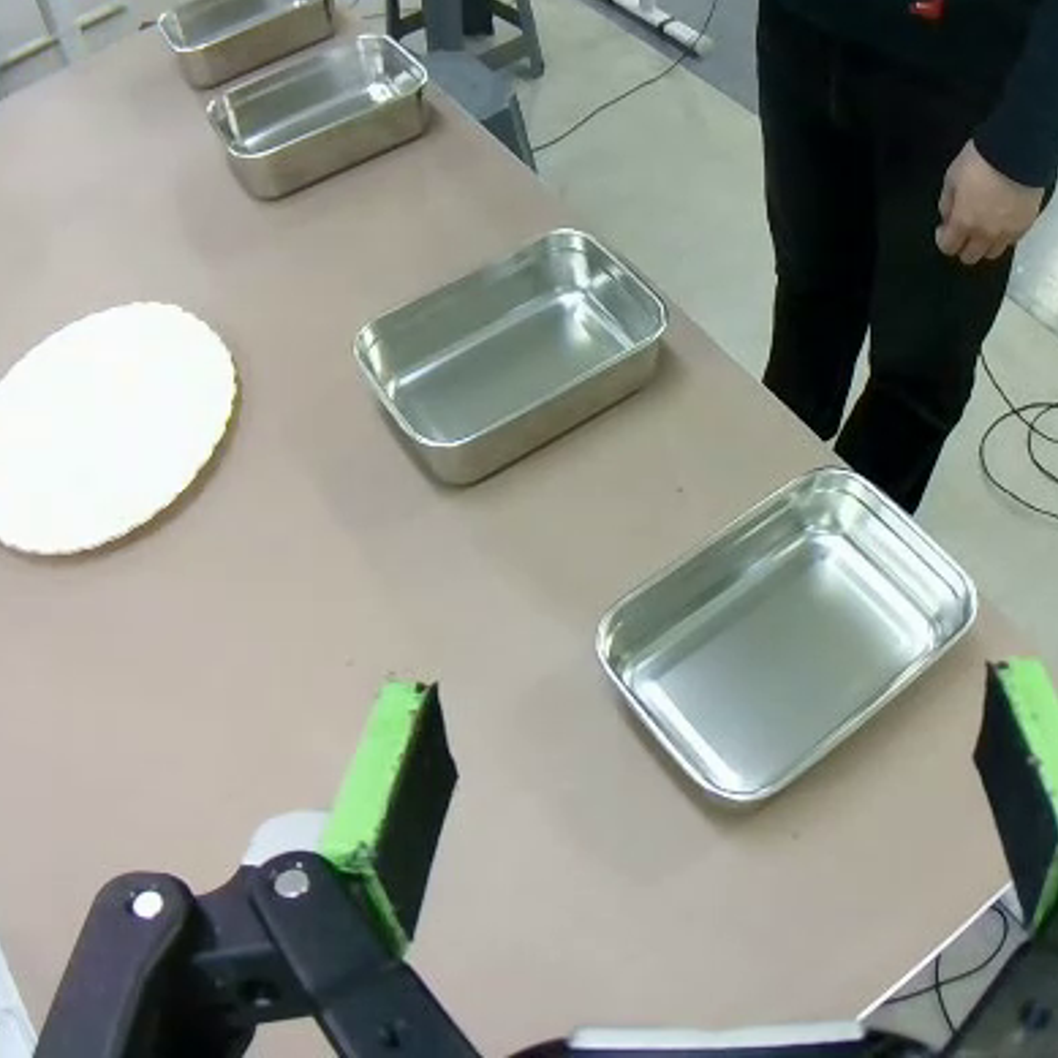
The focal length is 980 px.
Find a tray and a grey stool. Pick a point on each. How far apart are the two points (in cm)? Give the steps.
Tray: at (790, 624), depth: about 55.5 cm
Grey stool: at (458, 9), depth: about 222.8 cm
Offset across the image: about 126.8 cm
Depth offset = 222.8 - 55.5 = 167.3 cm
Straight-line distance = sqrt(offset across the image^2 + depth offset^2) = sqrt(126.8^2 + 167.3^2) = 209.9 cm
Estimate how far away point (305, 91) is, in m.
0.852
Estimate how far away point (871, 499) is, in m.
0.550
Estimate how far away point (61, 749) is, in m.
0.487
